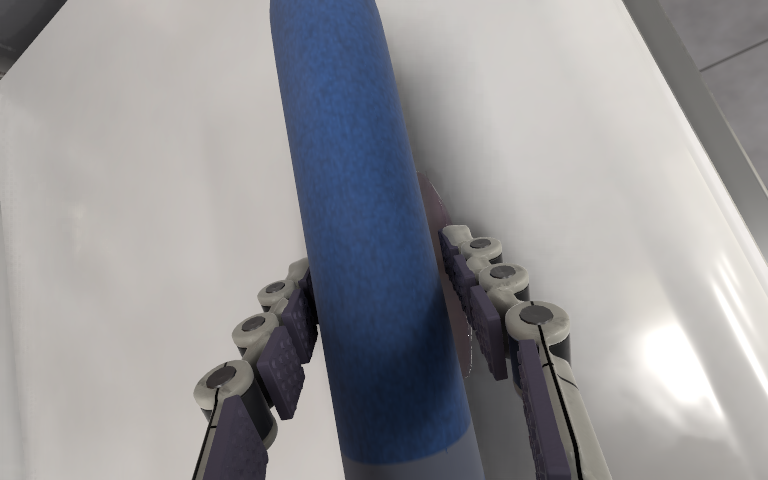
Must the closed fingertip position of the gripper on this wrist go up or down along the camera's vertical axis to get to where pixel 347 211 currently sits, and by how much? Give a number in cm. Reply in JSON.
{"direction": "up", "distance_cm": 2.7}

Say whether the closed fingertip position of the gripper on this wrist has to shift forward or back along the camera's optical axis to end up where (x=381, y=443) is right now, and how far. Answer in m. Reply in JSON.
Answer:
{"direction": "back", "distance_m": 0.045}

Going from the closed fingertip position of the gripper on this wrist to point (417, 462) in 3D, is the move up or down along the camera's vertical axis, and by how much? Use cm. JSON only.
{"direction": "down", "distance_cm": 4.6}

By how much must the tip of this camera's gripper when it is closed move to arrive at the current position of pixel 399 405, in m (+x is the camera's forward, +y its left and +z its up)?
(-0.045, -0.005, -0.031)

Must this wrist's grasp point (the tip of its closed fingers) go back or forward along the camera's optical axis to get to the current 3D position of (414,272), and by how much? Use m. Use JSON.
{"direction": "back", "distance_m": 0.035}

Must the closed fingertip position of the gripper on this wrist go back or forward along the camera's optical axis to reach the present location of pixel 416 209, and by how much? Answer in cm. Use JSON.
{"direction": "back", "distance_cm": 2.4}

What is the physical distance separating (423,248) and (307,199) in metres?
0.044

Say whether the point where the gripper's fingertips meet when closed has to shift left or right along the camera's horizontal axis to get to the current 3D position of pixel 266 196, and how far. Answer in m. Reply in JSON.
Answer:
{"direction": "left", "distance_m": 0.076}

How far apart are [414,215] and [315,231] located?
3.4 centimetres

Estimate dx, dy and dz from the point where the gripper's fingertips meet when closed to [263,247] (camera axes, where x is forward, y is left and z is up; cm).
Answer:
(8.1, 7.8, 1.3)

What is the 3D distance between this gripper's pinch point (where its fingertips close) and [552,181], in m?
0.089

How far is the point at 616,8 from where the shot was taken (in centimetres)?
17.1

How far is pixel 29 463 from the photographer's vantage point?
1.112 feet

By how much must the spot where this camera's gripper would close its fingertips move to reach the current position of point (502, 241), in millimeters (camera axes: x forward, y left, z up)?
(18, -57, 17)

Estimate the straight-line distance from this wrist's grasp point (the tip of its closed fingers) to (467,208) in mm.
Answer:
59

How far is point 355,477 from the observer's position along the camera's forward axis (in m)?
0.109

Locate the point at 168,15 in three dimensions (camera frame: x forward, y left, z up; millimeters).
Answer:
(286, 175, 182)

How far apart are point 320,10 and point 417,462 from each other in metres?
0.150

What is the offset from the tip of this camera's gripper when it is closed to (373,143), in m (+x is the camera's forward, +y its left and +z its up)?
(-0.031, 0.003, 0.050)

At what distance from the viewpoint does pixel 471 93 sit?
0.177 metres
